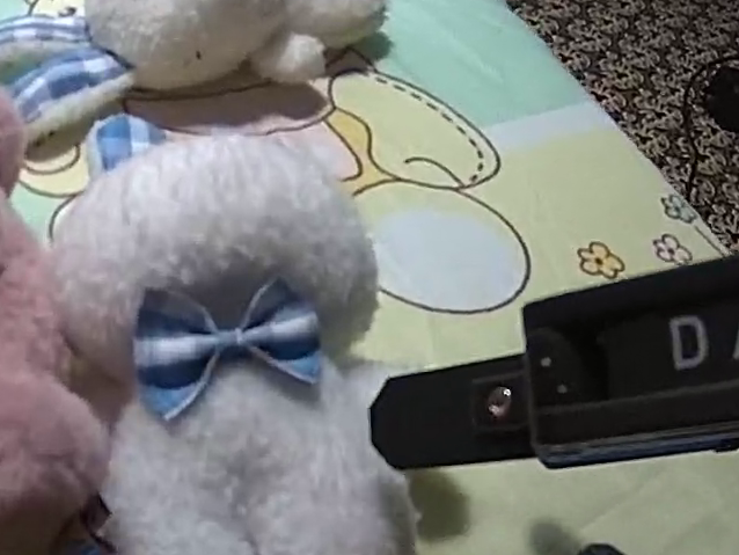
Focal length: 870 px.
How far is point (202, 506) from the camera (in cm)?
18.0
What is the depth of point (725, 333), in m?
0.091
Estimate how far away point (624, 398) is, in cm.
10.1
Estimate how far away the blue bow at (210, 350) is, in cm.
19.2
